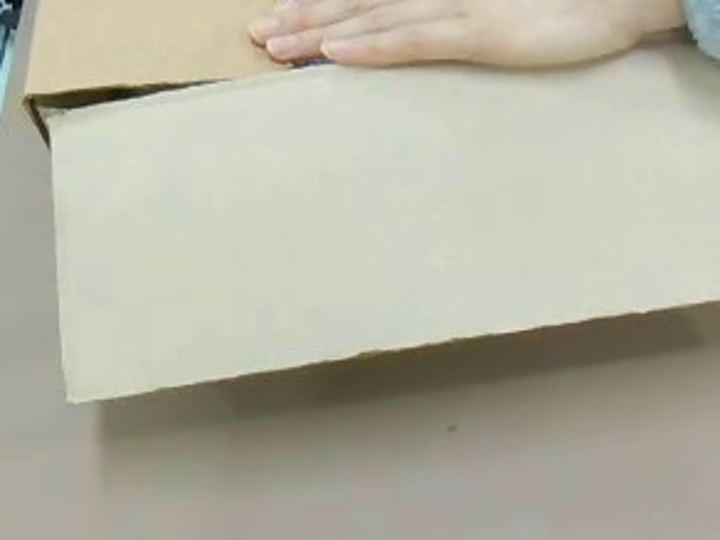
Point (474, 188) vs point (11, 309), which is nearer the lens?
Point (474, 188).
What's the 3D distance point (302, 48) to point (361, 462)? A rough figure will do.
178 mm.
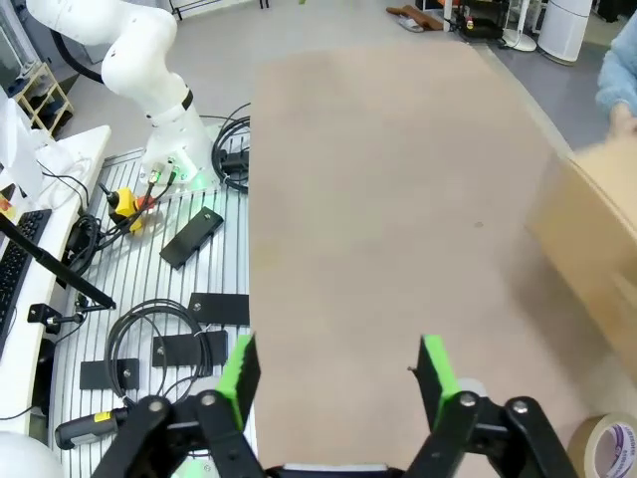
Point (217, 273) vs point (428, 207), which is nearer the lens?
Point (428, 207).
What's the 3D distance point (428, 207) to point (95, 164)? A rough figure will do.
884 mm.
